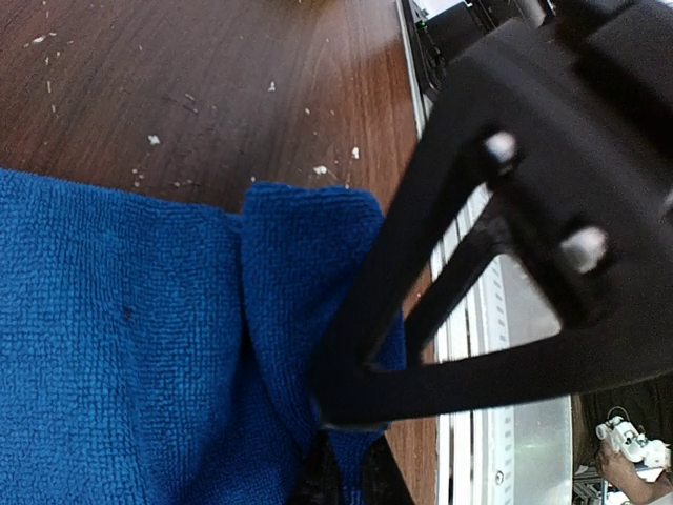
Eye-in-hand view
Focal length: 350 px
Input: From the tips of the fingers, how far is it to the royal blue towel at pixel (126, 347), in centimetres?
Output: It measures 6.7 cm.
